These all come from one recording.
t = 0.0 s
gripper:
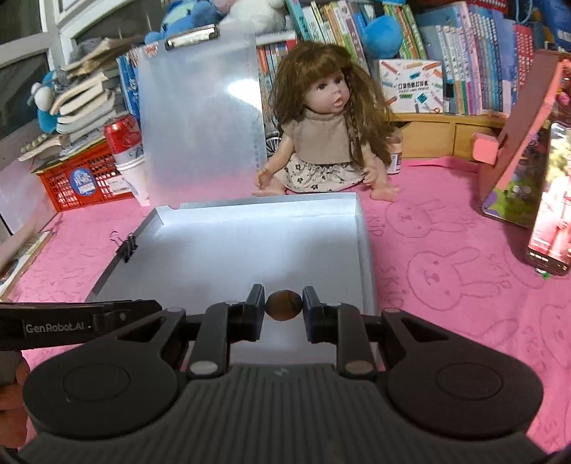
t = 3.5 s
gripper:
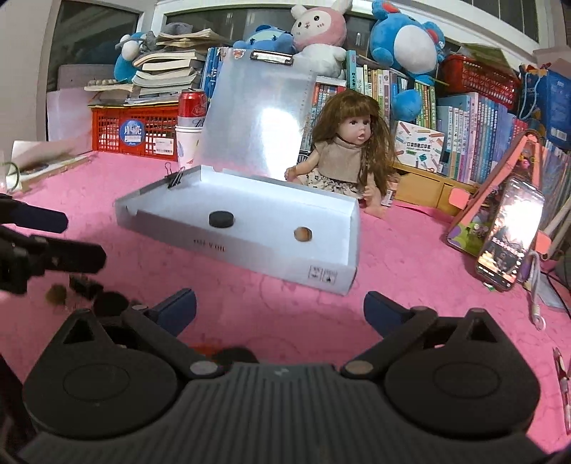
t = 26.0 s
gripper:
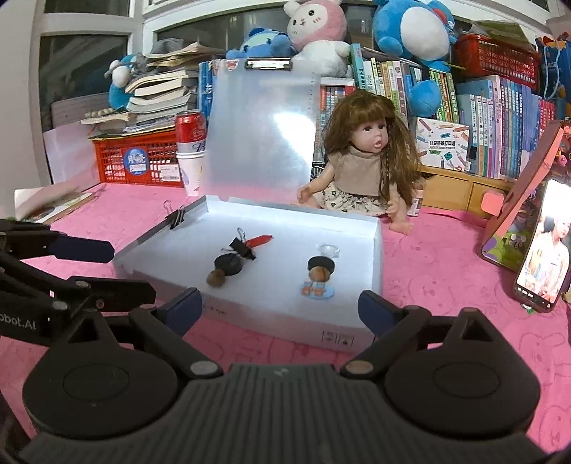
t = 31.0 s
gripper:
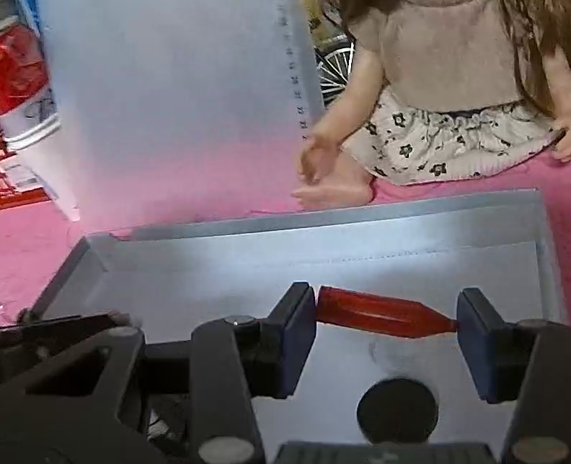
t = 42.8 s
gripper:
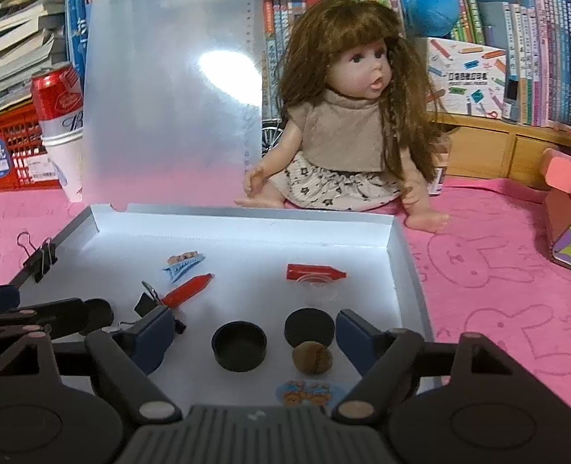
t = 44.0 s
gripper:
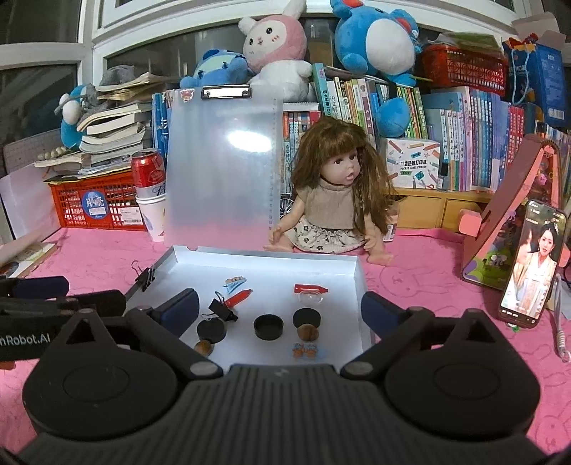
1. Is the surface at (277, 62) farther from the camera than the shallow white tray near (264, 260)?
yep
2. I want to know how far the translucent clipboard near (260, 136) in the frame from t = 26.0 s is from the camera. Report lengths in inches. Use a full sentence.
The camera is separated from the translucent clipboard near (260, 136) in the frame from t = 26.0 s by 19.9 inches.
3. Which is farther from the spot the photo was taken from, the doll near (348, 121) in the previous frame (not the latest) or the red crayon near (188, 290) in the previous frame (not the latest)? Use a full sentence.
Out of the doll near (348, 121) in the previous frame (not the latest) and the red crayon near (188, 290) in the previous frame (not the latest), the one further from the camera is the doll.
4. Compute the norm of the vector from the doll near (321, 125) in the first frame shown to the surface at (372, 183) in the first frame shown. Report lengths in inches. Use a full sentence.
The surface at (372, 183) in the first frame shown lies at a distance from the doll near (321, 125) in the first frame shown of about 4.4 inches.
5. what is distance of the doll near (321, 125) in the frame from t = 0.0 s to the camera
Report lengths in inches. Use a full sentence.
Seen from the camera, the doll near (321, 125) in the frame from t = 0.0 s lies at a depth of 14.2 inches.
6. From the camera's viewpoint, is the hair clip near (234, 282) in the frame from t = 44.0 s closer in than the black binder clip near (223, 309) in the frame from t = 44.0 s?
nope
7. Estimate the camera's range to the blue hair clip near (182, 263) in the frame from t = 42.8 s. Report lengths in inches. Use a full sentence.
The distance from the camera to the blue hair clip near (182, 263) in the frame from t = 42.8 s is 10.6 inches.
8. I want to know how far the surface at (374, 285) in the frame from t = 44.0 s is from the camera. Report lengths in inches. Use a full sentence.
The surface at (374, 285) in the frame from t = 44.0 s is at a depth of 14.5 inches.
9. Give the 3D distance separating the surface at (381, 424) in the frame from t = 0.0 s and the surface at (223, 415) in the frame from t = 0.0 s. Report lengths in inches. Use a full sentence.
Going straight from the surface at (381, 424) in the frame from t = 0.0 s to the surface at (223, 415) in the frame from t = 0.0 s covers 1.2 inches.
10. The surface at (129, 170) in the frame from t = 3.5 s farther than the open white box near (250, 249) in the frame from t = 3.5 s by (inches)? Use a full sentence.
The depth of the surface at (129, 170) in the frame from t = 3.5 s minus the depth of the open white box near (250, 249) in the frame from t = 3.5 s comes out to 10.0 inches.
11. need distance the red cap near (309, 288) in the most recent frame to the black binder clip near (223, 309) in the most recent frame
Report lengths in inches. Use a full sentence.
The real-world distance between the red cap near (309, 288) in the most recent frame and the black binder clip near (223, 309) in the most recent frame is approximately 4.7 inches.
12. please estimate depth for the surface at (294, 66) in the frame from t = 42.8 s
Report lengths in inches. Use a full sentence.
The image puts the surface at (294, 66) in the frame from t = 42.8 s at a depth of 12.1 inches.
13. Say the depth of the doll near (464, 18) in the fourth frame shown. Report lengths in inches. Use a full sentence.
The doll near (464, 18) in the fourth frame shown lies at roughly 10.9 inches from the camera.
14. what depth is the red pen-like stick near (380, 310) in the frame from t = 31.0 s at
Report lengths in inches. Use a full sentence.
In camera coordinates, the red pen-like stick near (380, 310) in the frame from t = 31.0 s has a depth of 6.0 inches.
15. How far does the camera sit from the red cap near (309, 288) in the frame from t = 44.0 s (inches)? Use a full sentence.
The camera is separated from the red cap near (309, 288) in the frame from t = 44.0 s by 13.9 inches.
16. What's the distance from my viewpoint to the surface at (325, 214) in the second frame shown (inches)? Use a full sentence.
The depth of the surface at (325, 214) in the second frame shown is 17.2 inches.
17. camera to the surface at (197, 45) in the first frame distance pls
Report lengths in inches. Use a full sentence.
The distance between the lens and the surface at (197, 45) in the first frame is 14.4 inches.
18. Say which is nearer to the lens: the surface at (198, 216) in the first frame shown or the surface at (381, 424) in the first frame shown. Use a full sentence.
Depth-wise, of the surface at (198, 216) in the first frame shown and the surface at (381, 424) in the first frame shown, the nearer is the surface at (381, 424) in the first frame shown.
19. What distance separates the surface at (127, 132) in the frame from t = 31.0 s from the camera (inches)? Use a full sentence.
From where the picture was taken, the surface at (127, 132) in the frame from t = 31.0 s is about 15.9 inches away.
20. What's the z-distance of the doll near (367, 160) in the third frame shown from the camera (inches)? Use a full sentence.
The doll near (367, 160) in the third frame shown appears at a camera distance of 17.0 inches.
